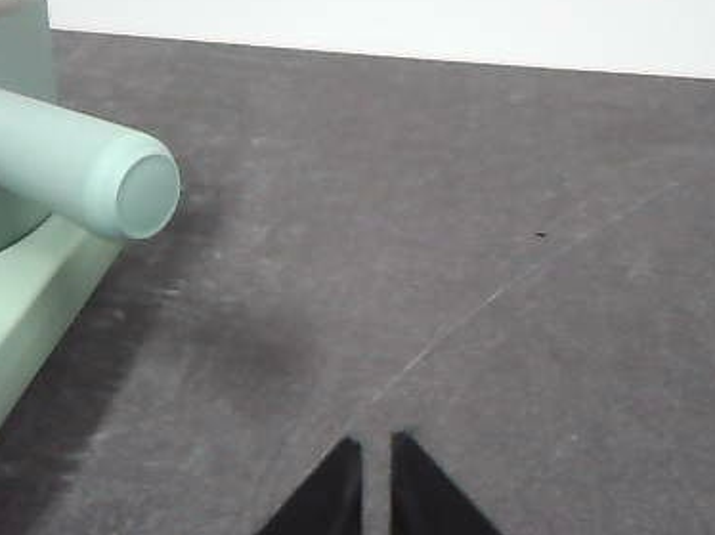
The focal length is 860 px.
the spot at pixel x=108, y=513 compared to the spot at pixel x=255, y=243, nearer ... The spot at pixel x=108, y=513.
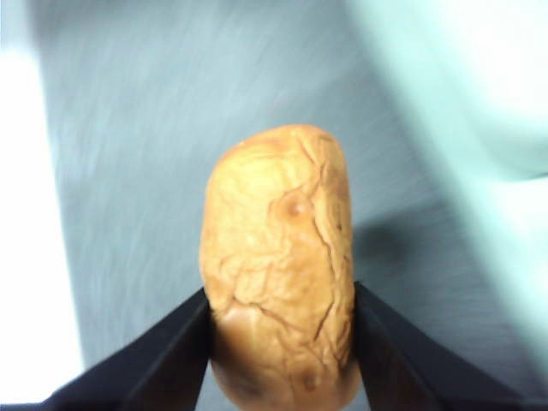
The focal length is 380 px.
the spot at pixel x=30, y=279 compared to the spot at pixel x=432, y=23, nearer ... The spot at pixel x=432, y=23.
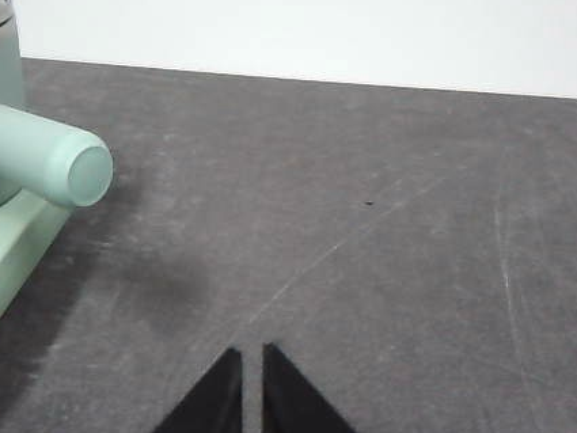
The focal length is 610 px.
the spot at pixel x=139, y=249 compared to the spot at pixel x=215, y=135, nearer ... The spot at pixel x=139, y=249.
